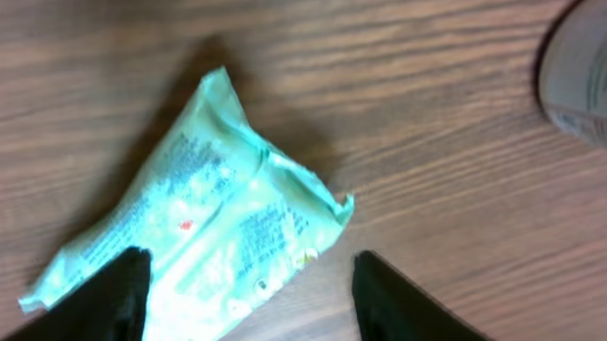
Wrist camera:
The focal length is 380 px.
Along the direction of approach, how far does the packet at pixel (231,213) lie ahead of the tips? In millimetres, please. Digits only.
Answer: 37
